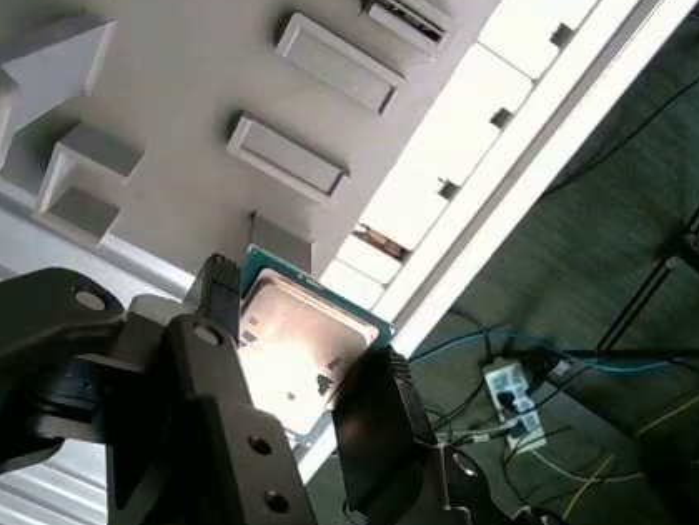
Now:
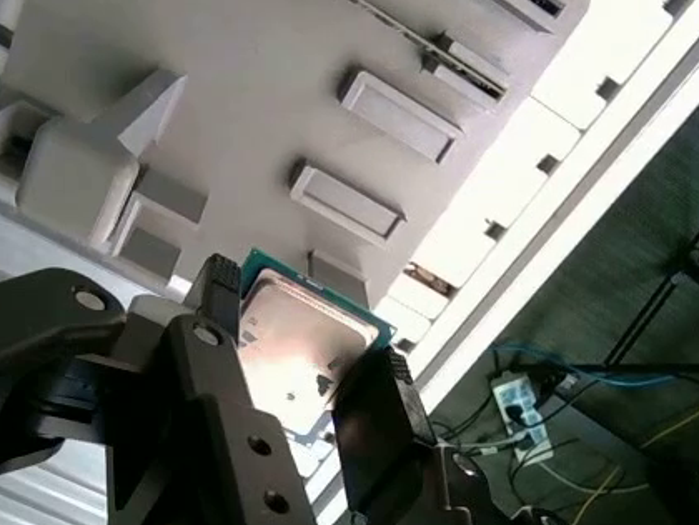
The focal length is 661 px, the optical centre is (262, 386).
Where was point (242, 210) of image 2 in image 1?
[180, 167]
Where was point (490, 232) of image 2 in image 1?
[443, 191]
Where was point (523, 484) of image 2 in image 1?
[516, 472]
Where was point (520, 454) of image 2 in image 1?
[512, 441]
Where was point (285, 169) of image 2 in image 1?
[222, 122]
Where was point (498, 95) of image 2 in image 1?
[438, 37]
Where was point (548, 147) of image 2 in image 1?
[500, 99]
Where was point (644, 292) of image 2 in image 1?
[639, 277]
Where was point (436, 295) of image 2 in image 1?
[389, 259]
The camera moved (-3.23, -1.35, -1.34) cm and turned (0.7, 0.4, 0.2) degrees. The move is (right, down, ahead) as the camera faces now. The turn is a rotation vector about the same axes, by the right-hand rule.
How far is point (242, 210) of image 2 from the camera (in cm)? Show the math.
In image 1: (180, 167)
Lens distortion: small
Corrected for the turn = (180, 167) rotated by (-0.7, -0.4, -0.2) degrees = (175, 176)
Shift in x = 175 - 242 = -67 px
Pixels from centre = 175 - 262 = -87 px
Depth = (focal length * move right - pixels from centre * move ahead) / shift = (661 * (-3.23) - (-87) * (-1.34)) / (-67) = (-2135.03 - 116.58) / (-67) = -2251.61 / (-67) = 33.6 cm
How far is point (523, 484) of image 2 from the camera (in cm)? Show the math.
In image 1: (516, 472)
Lens distortion: small
Corrected for the turn = (516, 472) rotated by (-0.7, -0.4, -0.2) degrees = (511, 479)
Shift in x = 511 - 523 = -12 px
Pixels from centre = 511 - 262 = 249 px
Depth = (focal length * move right - pixels from centre * move ahead) / shift = (661 * (-3.23) - 249 * (-1.34)) / (-12) = (-2135.03 - (-333.66)) / (-12) = -1801.37 / (-12) = 150.1 cm
